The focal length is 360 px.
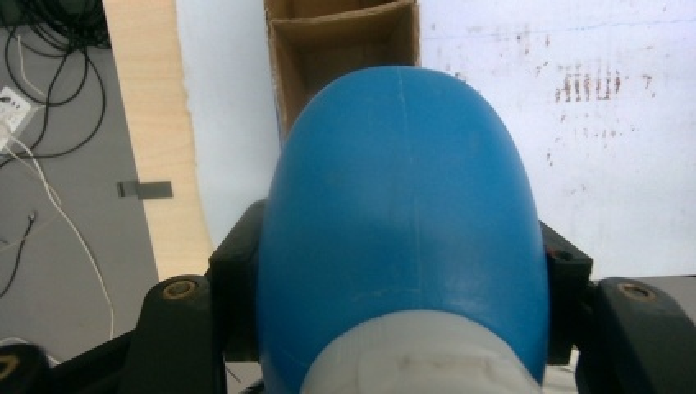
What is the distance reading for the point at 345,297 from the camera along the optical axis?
63 millimetres

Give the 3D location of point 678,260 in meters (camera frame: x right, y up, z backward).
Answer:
(0.411, -0.077, -0.440)

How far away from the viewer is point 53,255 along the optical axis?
115.2 centimetres

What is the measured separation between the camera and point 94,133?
106.3 cm

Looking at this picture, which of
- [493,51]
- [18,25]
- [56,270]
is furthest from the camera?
[56,270]

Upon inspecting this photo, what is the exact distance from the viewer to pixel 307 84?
0.395 metres

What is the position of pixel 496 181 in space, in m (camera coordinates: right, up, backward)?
(0.031, 0.003, -0.074)

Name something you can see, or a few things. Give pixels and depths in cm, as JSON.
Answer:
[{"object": "bottle", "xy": [402, 222], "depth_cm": 6.7}]

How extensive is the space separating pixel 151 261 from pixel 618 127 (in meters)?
1.236

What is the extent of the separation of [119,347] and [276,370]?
30mm

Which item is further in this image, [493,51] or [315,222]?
[493,51]

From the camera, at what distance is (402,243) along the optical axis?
6.5cm

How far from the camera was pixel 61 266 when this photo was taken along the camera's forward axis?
116.1 cm

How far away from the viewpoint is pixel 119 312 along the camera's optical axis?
3.917ft

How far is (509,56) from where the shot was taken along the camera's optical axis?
1.281 feet

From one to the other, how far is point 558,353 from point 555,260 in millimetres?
22

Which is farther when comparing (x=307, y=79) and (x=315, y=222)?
(x=307, y=79)
